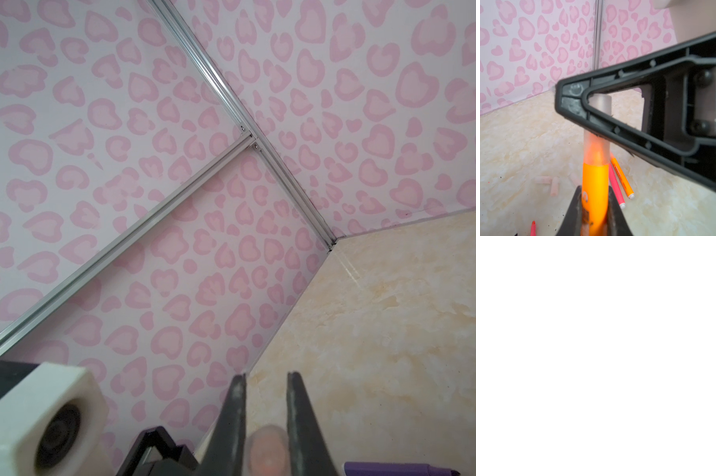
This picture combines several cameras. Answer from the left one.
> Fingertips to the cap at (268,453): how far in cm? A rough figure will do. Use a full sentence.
From the end effector fingertips to the cap at (268,453) it is 3 cm.
